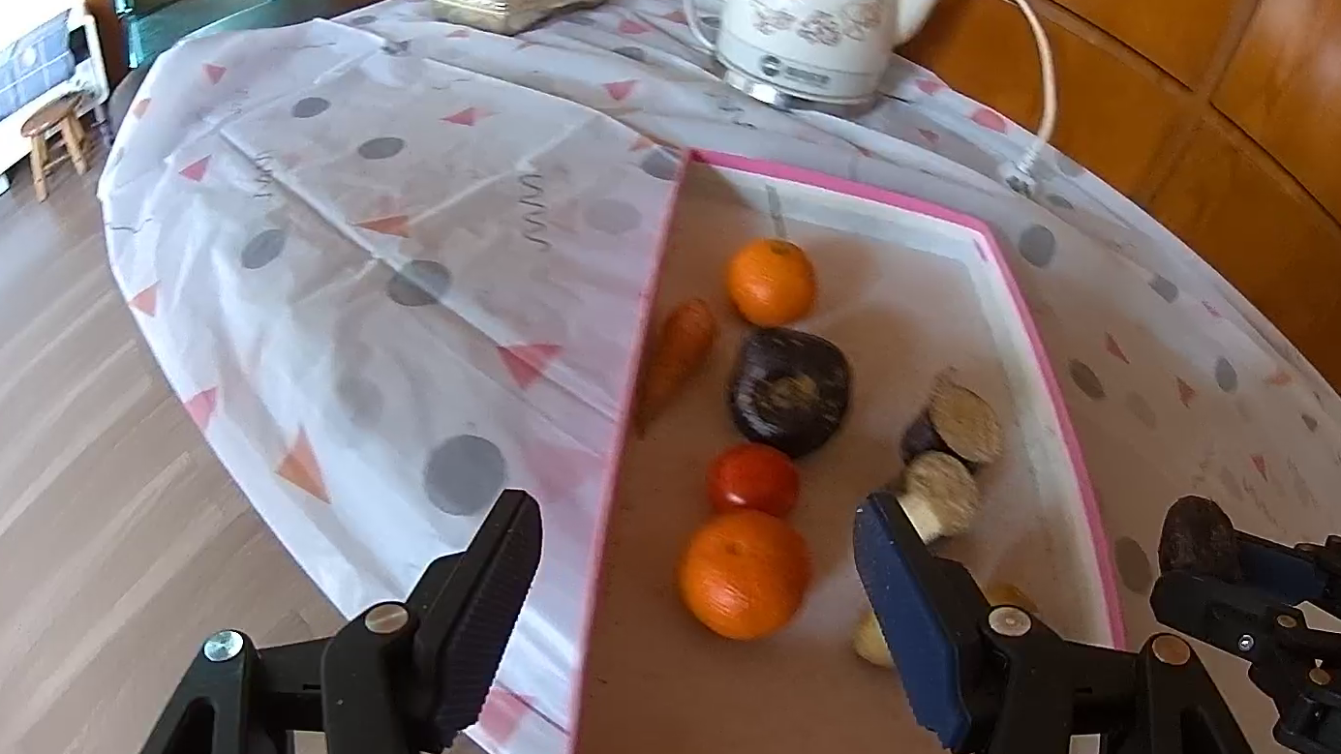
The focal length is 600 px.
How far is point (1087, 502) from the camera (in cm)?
19.9
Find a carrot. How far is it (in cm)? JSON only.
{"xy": [677, 351], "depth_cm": 22.9}
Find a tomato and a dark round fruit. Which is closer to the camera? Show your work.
Tomato: pixel (754, 479), depth ≈ 18.8 cm
Dark round fruit: pixel (788, 390), depth ≈ 21.3 cm
Comparison: 18.8 < 21.3
Answer: tomato
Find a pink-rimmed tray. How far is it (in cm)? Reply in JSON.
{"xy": [894, 306], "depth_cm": 29.8}
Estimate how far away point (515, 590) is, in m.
0.094
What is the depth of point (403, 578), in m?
0.185
